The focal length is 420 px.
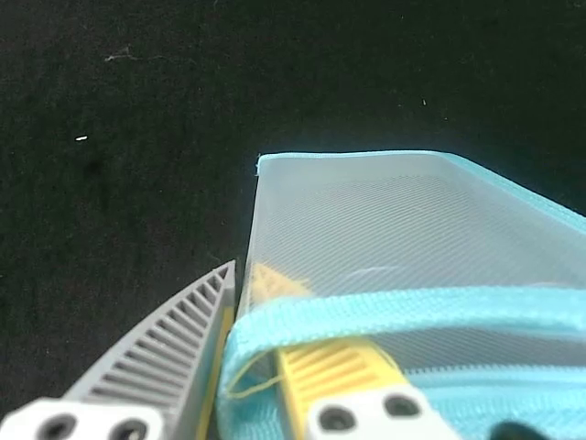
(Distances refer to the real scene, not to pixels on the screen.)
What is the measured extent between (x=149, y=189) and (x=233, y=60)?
107 millimetres

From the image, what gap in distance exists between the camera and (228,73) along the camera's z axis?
0.947 feet

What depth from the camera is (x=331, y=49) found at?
29.4cm

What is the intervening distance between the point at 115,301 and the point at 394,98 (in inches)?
8.96

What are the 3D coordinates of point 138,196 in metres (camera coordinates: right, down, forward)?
(-0.094, -0.012, 0.273)

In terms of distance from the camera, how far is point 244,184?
0.910 feet

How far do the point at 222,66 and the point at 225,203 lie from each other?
9.6cm

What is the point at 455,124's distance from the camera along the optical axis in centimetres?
28.6

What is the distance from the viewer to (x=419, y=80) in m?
0.29

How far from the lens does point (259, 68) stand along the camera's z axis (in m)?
0.29

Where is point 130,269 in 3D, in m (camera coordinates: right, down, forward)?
(-0.097, 0.035, 0.266)

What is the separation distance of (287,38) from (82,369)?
25.5 cm

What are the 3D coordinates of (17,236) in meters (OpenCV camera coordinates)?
(-0.168, 0.014, 0.266)

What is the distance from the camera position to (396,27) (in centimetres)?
29.7

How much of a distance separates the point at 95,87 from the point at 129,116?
32 mm

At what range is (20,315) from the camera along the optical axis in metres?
0.26

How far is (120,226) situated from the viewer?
0.885ft

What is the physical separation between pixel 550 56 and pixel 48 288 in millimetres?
373
